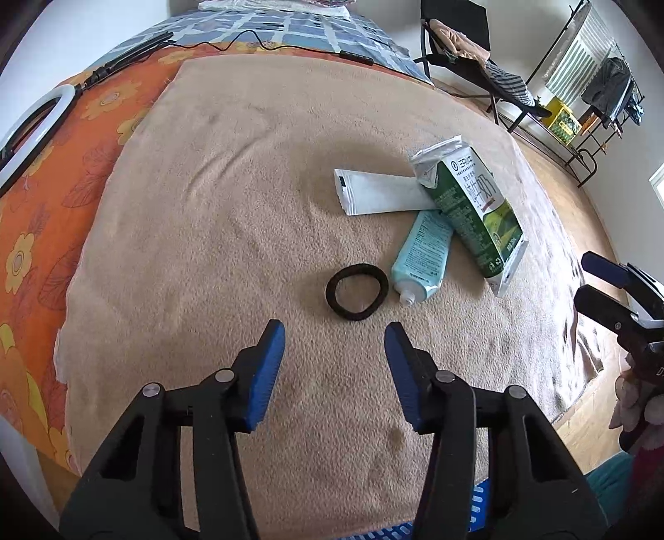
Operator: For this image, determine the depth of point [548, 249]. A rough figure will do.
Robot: Approx. 270mm.
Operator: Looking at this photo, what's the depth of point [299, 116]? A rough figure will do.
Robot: Approx. 223mm.
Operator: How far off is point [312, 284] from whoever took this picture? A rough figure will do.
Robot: Approx. 153mm.
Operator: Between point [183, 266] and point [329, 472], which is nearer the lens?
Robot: Point [329, 472].
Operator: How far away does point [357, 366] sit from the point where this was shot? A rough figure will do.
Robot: Approx. 138mm.
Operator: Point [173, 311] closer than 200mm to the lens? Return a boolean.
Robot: True
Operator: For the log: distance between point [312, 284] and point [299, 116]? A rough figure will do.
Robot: Approx. 173mm.
